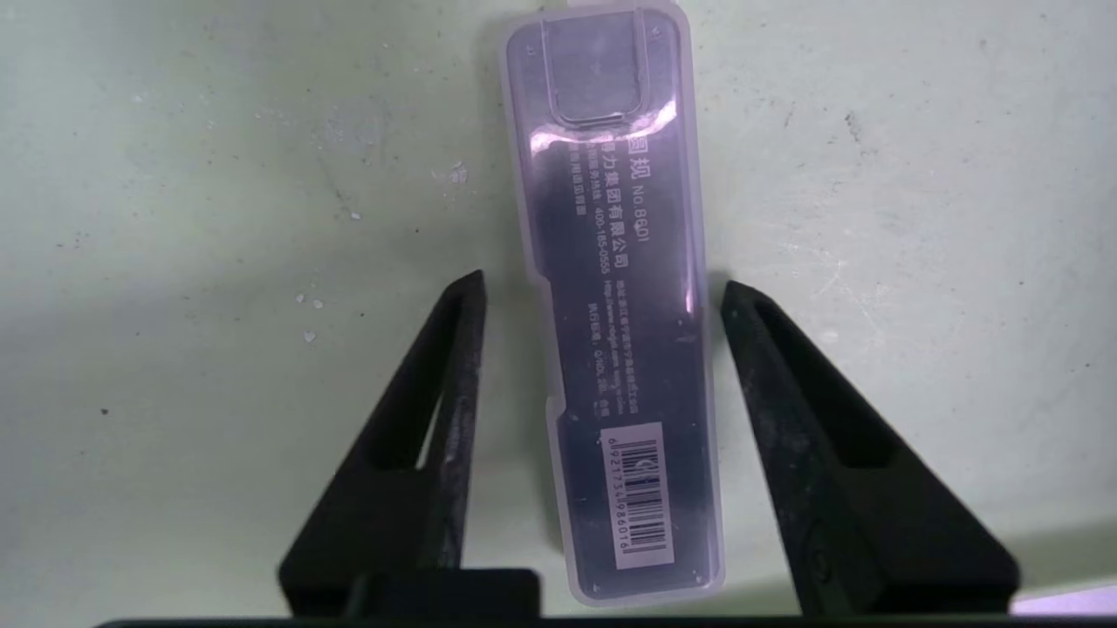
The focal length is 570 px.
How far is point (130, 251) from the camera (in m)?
0.12
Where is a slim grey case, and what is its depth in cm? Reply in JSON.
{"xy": [610, 350], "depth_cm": 11.6}
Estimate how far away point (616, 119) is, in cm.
10.7
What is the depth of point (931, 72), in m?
0.12
